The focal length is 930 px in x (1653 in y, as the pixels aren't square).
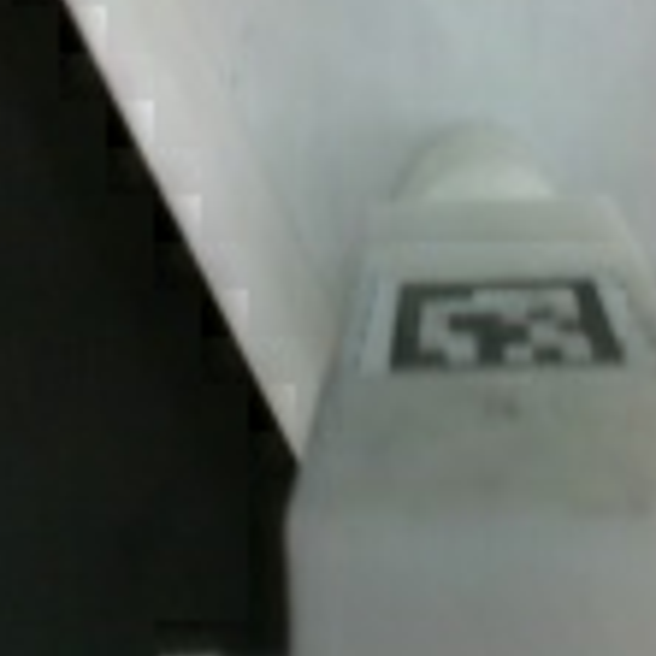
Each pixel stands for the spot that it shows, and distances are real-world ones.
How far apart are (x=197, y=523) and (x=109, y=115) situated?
0.04 m

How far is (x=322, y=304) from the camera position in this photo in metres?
0.15

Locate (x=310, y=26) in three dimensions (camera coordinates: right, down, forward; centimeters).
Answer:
(-0.3, -2.8, 15.3)

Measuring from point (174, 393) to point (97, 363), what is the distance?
0.01m

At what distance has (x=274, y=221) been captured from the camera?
149 mm

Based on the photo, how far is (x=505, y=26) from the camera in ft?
0.49

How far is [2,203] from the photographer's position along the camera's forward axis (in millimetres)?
160

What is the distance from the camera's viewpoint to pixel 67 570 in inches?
6.63

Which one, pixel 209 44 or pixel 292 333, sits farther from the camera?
pixel 209 44

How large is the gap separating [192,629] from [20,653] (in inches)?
1.14

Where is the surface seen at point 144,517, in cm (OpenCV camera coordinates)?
(-3.1, 1.8, 16.6)

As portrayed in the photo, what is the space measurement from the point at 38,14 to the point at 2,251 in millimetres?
23

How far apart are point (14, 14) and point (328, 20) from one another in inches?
1.96

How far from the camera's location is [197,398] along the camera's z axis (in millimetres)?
163

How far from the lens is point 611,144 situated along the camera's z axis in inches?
5.97

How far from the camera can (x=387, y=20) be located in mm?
152

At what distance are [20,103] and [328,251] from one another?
0.167ft

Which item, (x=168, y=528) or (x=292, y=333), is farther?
(x=168, y=528)

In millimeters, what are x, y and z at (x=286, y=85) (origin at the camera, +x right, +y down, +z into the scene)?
(-7, -22, 154)

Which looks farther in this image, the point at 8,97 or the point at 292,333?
the point at 8,97

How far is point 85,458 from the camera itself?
165mm
